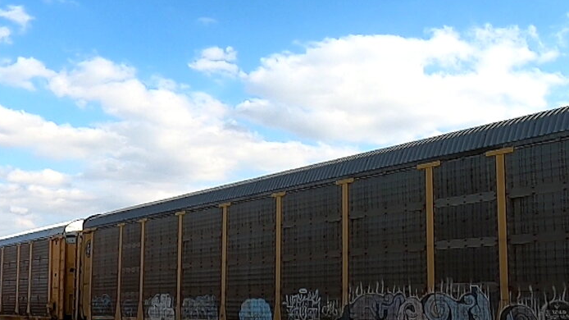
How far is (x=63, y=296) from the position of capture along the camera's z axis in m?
24.1

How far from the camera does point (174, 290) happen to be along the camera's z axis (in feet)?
58.9

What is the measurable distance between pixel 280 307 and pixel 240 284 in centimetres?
162

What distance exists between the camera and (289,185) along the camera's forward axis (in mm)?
15066

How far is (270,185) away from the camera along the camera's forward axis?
51.6ft

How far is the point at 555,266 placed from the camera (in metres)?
9.62

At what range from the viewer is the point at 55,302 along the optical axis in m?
24.4

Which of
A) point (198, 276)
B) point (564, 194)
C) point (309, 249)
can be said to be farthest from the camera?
point (198, 276)

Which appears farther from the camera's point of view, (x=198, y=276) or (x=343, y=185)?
(x=198, y=276)

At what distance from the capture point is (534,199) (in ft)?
33.0

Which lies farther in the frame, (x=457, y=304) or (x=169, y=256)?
(x=169, y=256)

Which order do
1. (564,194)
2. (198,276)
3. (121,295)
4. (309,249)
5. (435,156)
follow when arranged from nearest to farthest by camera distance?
(564,194) < (435,156) < (309,249) < (198,276) < (121,295)

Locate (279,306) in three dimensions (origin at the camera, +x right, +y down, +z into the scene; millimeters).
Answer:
(-116, 3174, 14416)

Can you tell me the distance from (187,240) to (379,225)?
705cm

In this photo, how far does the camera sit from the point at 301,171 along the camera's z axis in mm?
15117

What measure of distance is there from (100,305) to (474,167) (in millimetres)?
14733

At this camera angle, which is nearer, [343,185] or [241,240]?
[343,185]

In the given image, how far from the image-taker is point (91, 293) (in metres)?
22.4

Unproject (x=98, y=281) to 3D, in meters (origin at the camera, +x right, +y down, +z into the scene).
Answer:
(-6.09, 4.00, 22.03)

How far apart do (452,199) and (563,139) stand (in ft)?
6.92

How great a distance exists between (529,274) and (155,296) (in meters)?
11.7

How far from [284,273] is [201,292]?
342cm

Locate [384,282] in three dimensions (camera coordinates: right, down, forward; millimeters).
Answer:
(1835, 2242, 12135)
